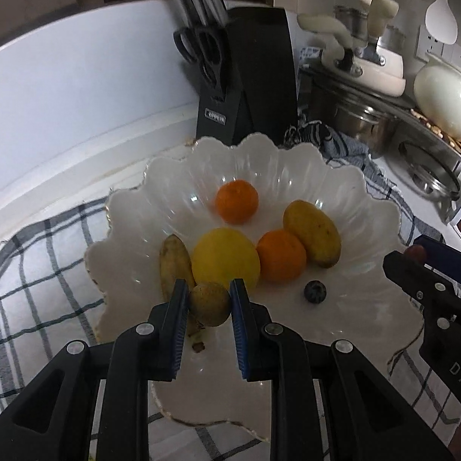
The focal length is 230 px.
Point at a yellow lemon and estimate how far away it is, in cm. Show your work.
Pixel: (222, 255)
Endpoints: (193, 251), (259, 265)
Apparent size = sqrt((259 - 193)^2 + (265 - 251)^2) = 67 px
Real size ≈ 5.3 cm
Depth = focal length * real size / apparent size = 230 * 5.3 / 67 = 18.2 cm
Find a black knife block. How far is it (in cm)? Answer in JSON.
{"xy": [260, 102], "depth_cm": 27.1}
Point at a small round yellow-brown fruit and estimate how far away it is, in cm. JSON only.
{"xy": [208, 299], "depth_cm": 10.7}
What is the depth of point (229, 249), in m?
0.173
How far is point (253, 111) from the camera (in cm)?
27.5
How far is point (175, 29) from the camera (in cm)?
23.9
